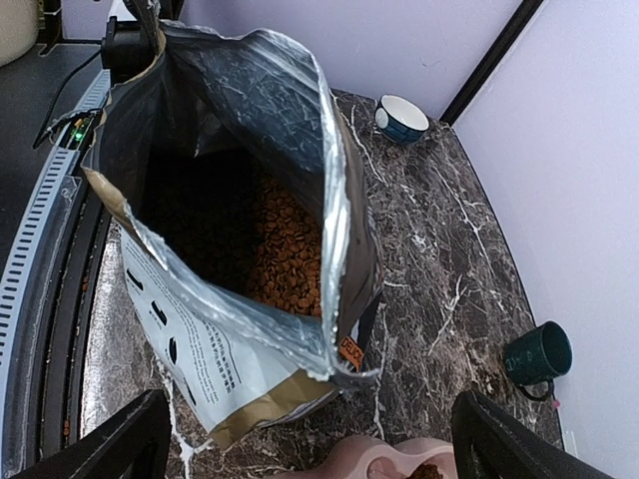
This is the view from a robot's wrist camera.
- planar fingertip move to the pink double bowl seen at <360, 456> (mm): 49 right and 227 down
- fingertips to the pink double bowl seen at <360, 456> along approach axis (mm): 106
